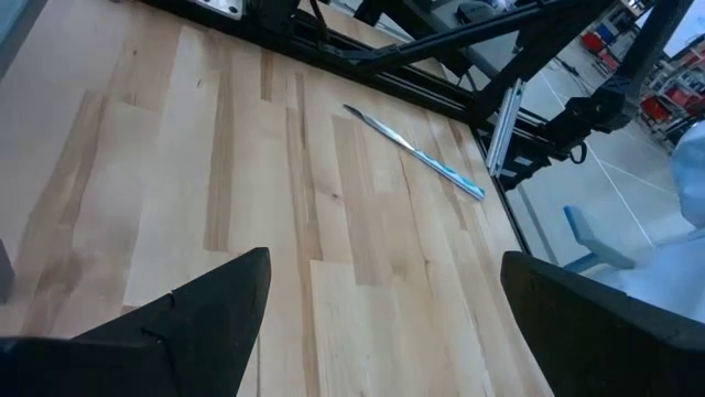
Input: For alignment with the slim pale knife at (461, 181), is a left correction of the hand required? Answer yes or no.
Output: no
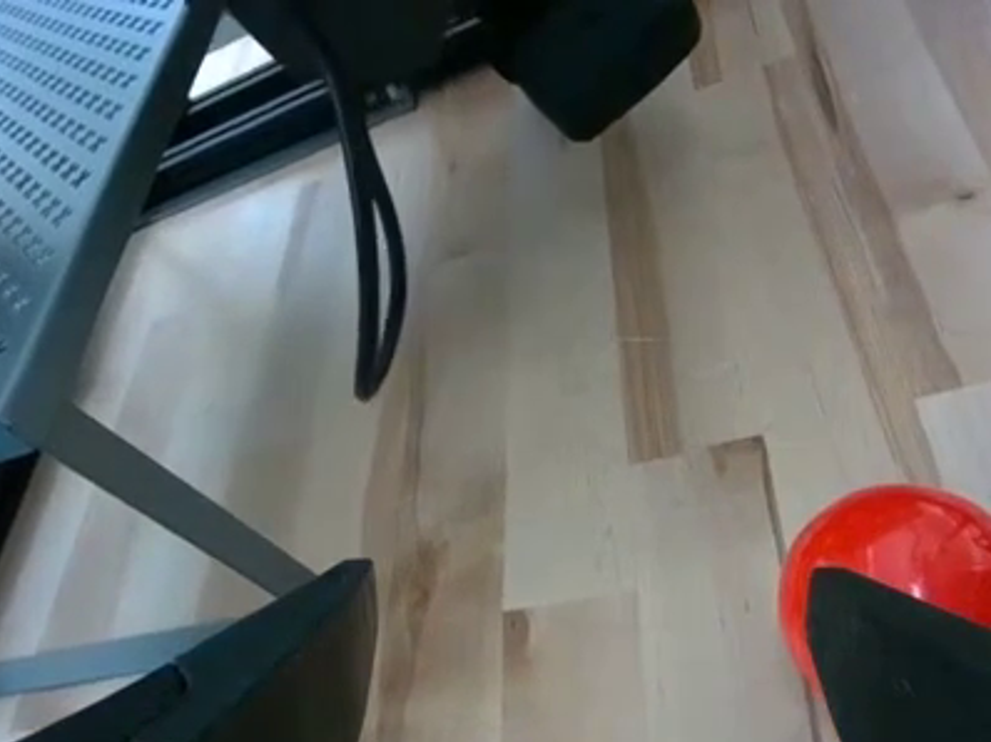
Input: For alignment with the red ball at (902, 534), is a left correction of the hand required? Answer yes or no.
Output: no
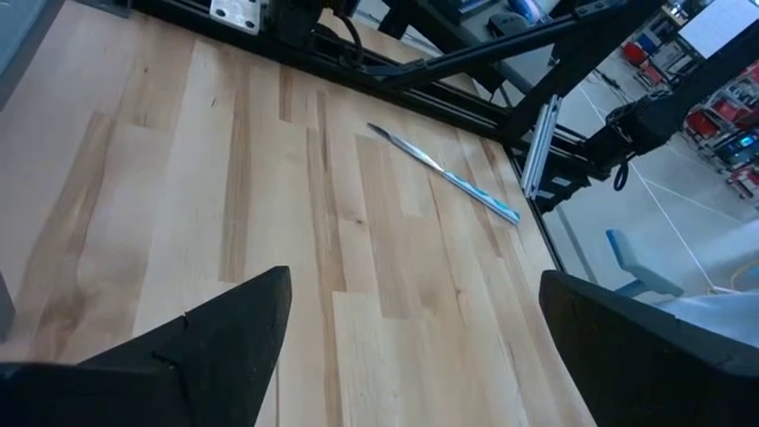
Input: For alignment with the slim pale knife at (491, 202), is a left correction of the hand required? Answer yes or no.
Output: no
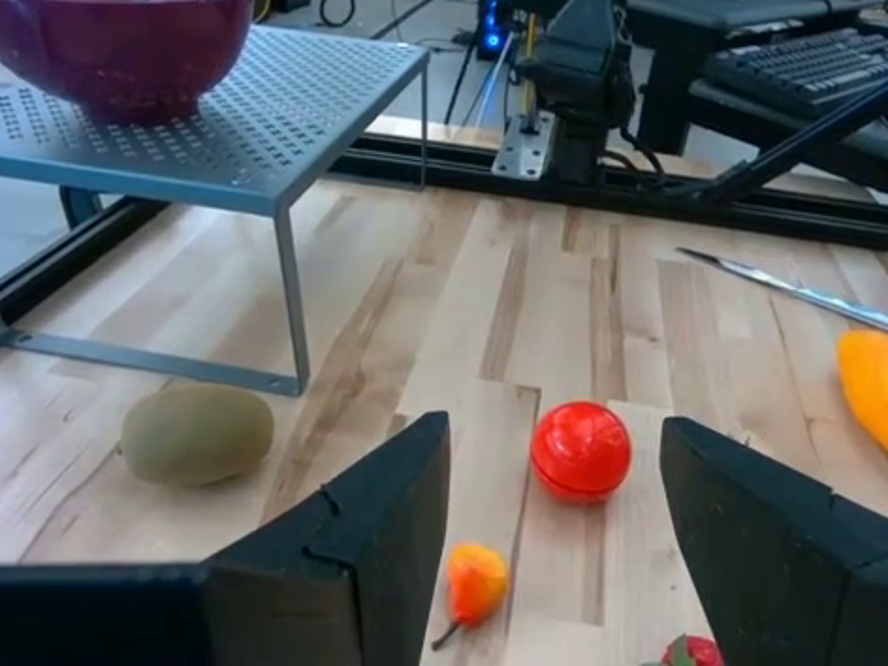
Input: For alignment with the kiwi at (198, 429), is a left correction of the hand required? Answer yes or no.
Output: yes
